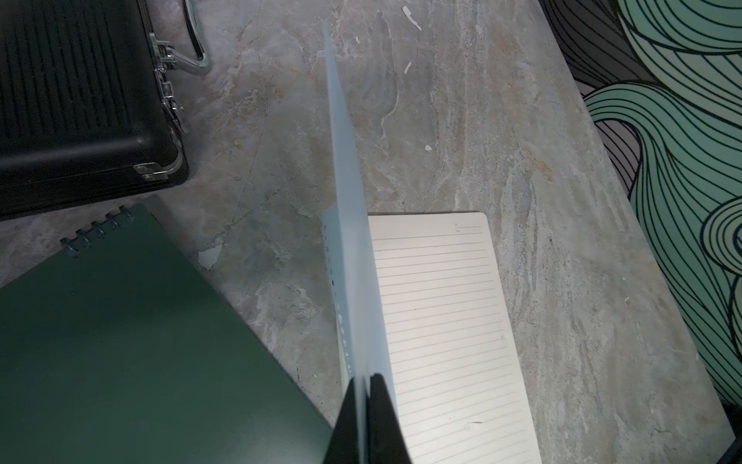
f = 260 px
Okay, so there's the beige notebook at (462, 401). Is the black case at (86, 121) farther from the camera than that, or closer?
closer
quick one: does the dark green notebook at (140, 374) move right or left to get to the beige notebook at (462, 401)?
right
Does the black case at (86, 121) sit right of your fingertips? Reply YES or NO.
NO
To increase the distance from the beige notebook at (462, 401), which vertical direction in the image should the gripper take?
up
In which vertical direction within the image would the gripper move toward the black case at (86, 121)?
up
